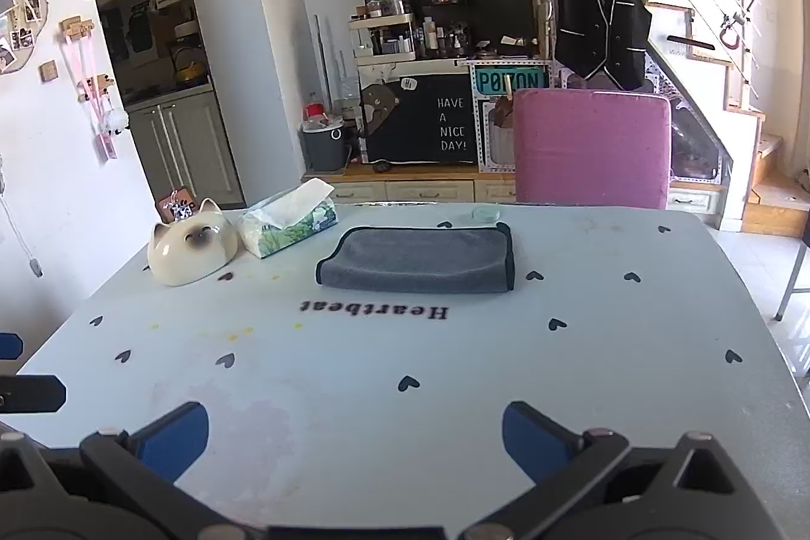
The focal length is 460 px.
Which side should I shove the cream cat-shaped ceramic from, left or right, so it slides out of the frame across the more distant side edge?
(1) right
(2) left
2
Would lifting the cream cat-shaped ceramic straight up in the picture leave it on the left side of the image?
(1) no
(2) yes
2
